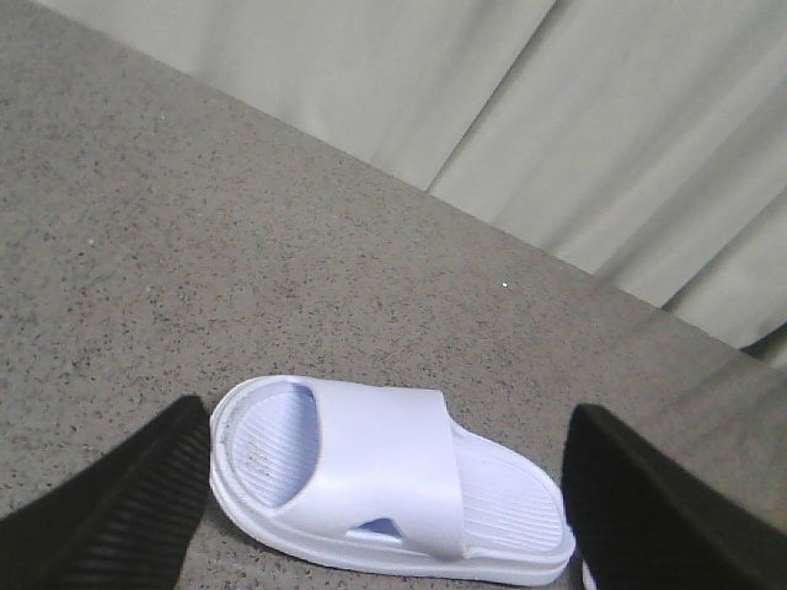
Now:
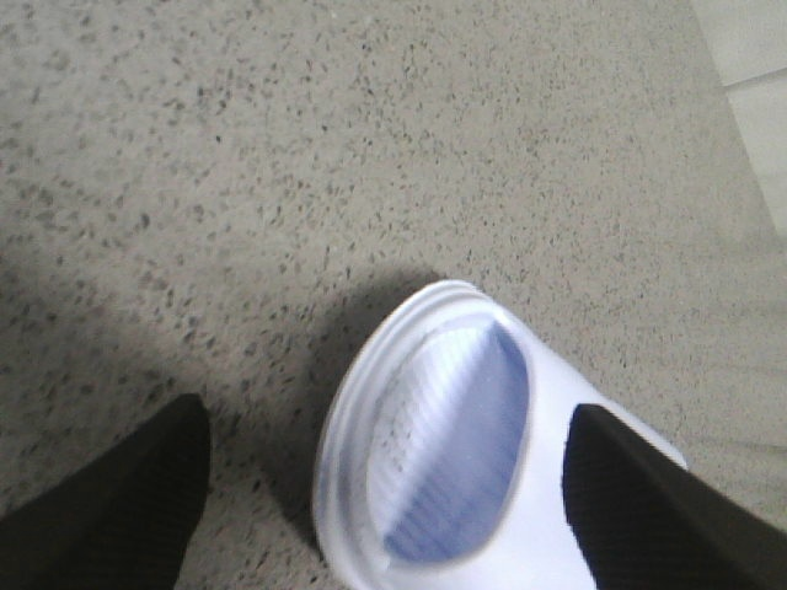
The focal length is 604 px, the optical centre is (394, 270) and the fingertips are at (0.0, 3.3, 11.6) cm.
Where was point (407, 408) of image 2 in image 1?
[255, 444]
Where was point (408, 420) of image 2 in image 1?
[260, 450]
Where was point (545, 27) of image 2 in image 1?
[263, 234]
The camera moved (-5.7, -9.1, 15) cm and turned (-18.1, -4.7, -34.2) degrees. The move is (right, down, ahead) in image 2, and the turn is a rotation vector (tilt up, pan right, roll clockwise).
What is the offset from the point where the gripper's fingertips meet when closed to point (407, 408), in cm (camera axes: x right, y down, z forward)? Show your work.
Match in image 1: (255, 444)
Lens distortion: small
With the camera's turn undone = (255, 444) rotated by (18.1, 4.7, 34.2) degrees = (290, 169)
Shift in y = 169 − 408 = -239 px
Pixels from centre = 169 − 270 = -101 px
Depth = (focal length × move down − pixels from centre × move ahead) / shift = (604 × (-9.1) − (-101) × 15) / (-239) = (-5496.4 − (-1515)) / (-239) = -3981.4 / (-239) = 16.7 cm
Right of the camera = (x − centre x) × depth / focal length = (407 − 394) × 16.7 / 604 = 0.4 cm
Down from the camera = (y − centre y) × depth / focal length = (408 − 270) × 16.7 / 604 = 3.8 cm
Offset = (right, down, depth) − fingertips = (0.4, 3.8, 16.7) − (0.0, 3.3, 11.6) = (0.4, 0.5, 5.1) cm
Is that point where the fingertips would close? no
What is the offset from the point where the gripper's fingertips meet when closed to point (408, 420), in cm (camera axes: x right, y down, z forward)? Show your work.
Match in image 1: (260, 450)
Lens distortion: small
With the camera's turn undone = (260, 450) rotated by (18.1, 4.7, 34.2) degrees = (291, 176)
Shift in y = 176 − 420 = -244 px
Pixels from centre = 176 − 270 = -94 px
Depth = (focal length × move down − pixels from centre × move ahead) / shift = (604 × (-9.1) − (-94) × 15) / (-244) = (-5496.4 − (-1410)) / (-244) = -4086.4 / (-244) = 16.7 cm
Right of the camera = (x − centre x) × depth / focal length = (408 − 394) × 16.7 / 604 = 0.4 cm
Down from the camera = (y − centre y) × depth / focal length = (420 − 270) × 16.7 / 604 = 4.1 cm
Offset = (right, down, depth) − fingertips = (0.4, 4.1, 16.7) − (0.0, 3.3, 11.6) = (0.4, 0.8, 5.1) cm
Is that point where the fingertips would close? no
